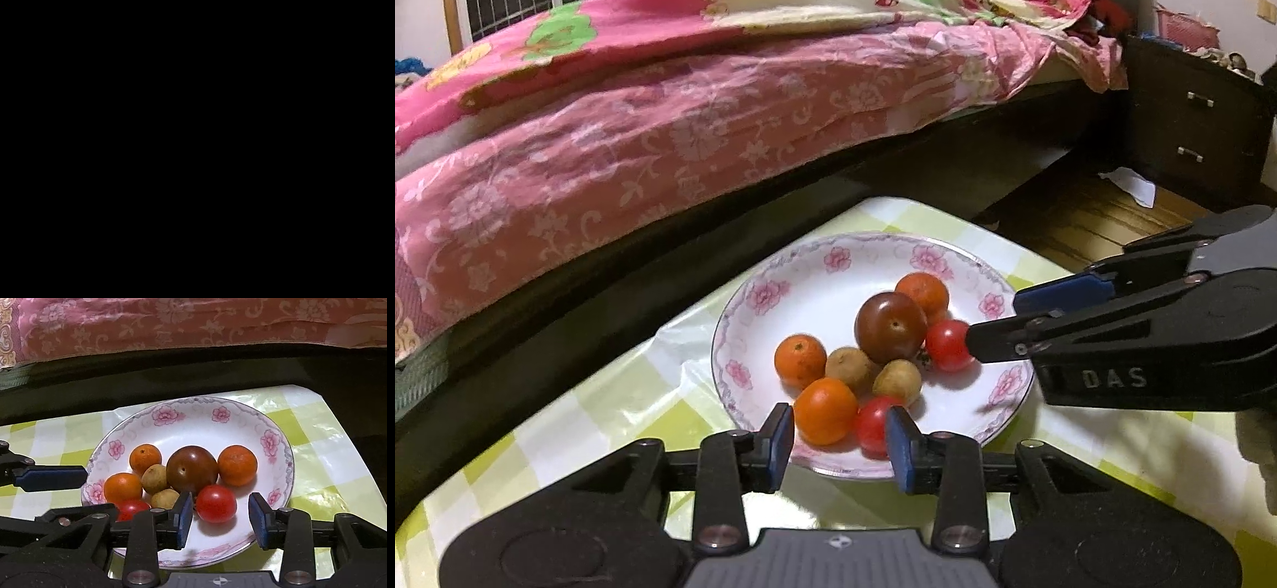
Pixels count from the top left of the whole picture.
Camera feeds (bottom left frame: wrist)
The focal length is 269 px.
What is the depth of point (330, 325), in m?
0.293
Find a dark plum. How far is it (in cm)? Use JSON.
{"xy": [192, 470], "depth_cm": 20.3}
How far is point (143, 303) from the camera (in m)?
0.272
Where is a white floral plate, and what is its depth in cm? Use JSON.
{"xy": [278, 453], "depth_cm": 22.5}
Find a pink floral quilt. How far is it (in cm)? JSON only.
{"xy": [220, 298], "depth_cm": 27.6}
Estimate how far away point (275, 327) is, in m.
0.298
